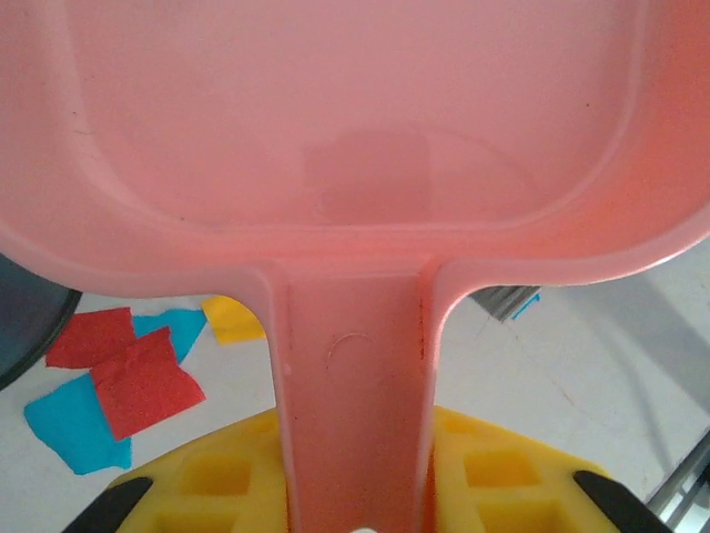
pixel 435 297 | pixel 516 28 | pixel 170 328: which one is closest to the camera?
pixel 435 297

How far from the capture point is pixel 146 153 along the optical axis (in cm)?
8.8

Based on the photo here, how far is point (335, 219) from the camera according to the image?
0.090 metres

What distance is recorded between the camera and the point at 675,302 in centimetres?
49.5

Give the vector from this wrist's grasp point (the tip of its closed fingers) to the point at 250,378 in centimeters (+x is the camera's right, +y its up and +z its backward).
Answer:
(-8.6, -5.5, -25.5)

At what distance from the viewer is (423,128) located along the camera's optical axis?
8.8cm

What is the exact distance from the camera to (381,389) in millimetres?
66

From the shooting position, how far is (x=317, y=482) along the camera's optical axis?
0.069 m

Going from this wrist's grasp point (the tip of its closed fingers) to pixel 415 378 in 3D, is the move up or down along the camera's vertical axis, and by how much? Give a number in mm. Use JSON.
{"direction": "up", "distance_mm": 18}

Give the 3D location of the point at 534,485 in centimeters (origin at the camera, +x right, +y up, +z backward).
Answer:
(2.7, -3.3, -6.6)

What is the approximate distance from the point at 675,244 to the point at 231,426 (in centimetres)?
7.9

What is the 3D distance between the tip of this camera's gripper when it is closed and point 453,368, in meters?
0.322

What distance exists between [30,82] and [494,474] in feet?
0.352

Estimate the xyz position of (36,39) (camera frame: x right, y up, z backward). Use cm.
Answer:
(-6.1, 4.3, -8.2)

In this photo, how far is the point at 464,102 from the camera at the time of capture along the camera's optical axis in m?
0.088

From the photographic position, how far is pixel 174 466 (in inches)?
2.71

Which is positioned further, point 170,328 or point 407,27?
point 170,328

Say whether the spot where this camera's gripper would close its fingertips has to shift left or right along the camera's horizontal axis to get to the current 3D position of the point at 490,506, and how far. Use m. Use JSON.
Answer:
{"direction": "right", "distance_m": 0.017}

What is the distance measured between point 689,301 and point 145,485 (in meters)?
0.605

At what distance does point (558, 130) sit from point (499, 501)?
0.070 m

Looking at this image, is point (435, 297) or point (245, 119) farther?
point (245, 119)

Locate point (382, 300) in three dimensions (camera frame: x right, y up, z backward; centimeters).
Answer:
(0.4, -0.5, -6.3)

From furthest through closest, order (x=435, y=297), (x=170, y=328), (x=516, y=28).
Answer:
(x=170, y=328)
(x=516, y=28)
(x=435, y=297)

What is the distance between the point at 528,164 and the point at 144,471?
89 mm

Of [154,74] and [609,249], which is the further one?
[154,74]

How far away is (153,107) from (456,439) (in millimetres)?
86

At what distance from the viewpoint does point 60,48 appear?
85 mm
